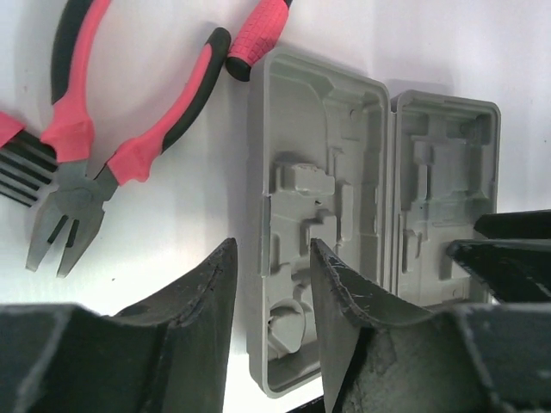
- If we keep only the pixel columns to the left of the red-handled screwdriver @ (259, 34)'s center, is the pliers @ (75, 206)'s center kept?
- yes
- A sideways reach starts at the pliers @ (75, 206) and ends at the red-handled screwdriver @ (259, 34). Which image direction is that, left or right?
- right
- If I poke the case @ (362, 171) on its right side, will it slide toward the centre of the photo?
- yes
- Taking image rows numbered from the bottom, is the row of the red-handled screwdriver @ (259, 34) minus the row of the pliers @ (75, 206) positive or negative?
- positive
